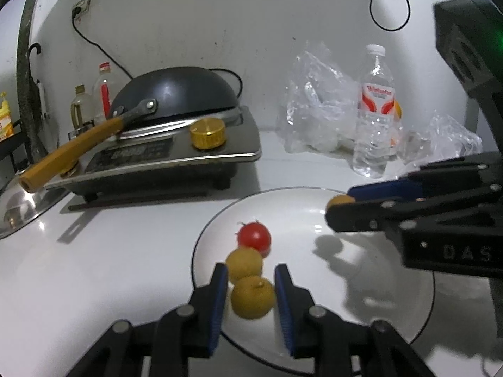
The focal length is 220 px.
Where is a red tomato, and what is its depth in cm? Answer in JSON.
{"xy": [253, 234], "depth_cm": 15.8}
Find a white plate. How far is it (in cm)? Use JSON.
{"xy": [355, 274], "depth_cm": 15.0}
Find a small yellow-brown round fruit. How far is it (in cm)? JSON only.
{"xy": [253, 296], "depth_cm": 11.0}
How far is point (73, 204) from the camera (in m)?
0.282
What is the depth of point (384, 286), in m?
0.135
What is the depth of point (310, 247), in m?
0.177
